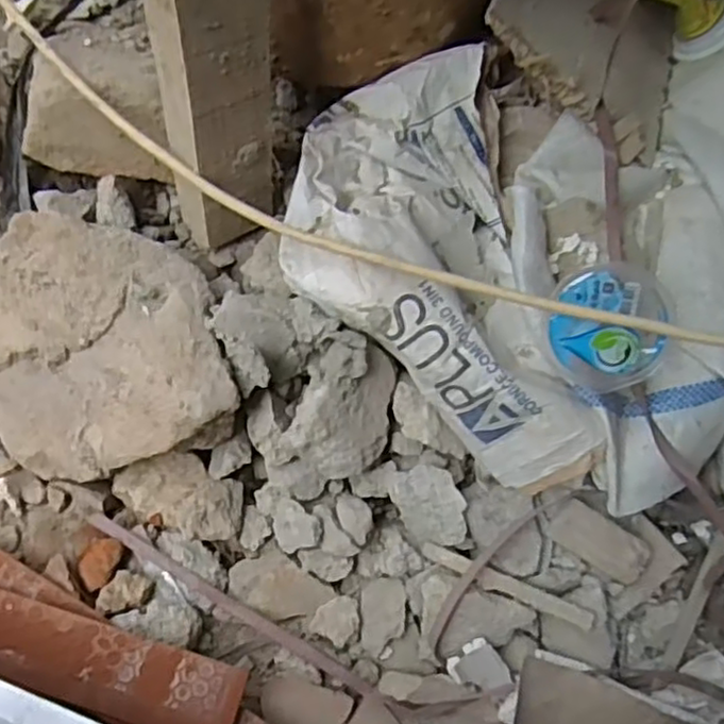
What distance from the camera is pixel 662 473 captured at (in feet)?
1.639

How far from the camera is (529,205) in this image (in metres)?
0.486

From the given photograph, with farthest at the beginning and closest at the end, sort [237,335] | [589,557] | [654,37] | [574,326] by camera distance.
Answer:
[654,37] → [589,557] → [237,335] → [574,326]

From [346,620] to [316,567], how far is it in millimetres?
44

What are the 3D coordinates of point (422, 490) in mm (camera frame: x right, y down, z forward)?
(42, 90, 503)

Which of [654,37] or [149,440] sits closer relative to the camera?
[149,440]

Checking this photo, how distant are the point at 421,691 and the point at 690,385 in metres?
0.276

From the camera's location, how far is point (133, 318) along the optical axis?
468mm

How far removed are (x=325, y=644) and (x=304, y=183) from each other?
0.321m

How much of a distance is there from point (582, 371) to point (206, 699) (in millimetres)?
307

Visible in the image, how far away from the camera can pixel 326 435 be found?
1.556 feet

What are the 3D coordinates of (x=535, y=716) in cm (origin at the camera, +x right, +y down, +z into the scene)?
(11.6, 23.8, 48.2)

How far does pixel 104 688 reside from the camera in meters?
0.450

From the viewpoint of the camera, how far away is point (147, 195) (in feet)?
1.811

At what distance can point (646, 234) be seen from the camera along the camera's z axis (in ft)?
1.757

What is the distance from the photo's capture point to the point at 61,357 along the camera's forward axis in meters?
0.472

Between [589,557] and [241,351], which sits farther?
[589,557]

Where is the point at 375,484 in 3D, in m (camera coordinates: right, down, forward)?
(0.010, 0.087, 0.514)

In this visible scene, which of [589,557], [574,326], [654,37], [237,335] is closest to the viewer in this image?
[574,326]

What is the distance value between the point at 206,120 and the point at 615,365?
10.90 inches

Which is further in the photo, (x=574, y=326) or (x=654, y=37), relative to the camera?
(x=654, y=37)

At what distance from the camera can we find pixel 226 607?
1.628ft

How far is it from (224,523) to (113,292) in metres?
0.173
